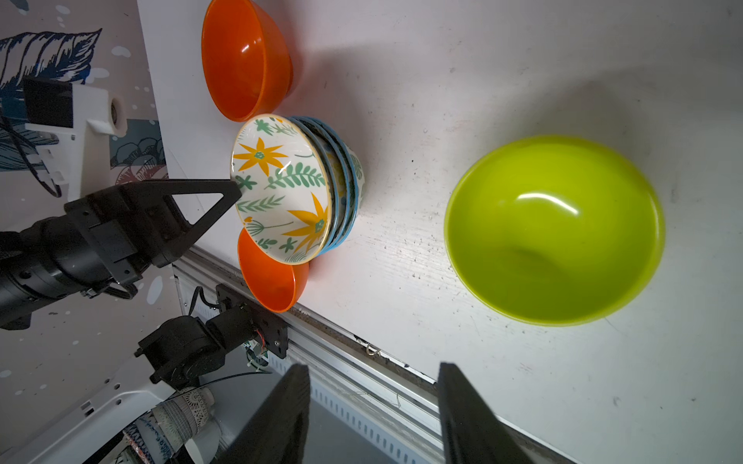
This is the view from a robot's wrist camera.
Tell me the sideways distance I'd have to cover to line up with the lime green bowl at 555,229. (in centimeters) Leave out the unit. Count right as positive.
+13.2
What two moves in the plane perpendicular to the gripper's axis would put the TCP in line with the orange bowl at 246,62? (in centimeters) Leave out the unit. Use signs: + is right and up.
(-14.8, +11.6)
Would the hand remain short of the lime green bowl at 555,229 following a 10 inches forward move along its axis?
No.
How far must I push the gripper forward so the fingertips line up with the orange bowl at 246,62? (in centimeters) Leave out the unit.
28.7
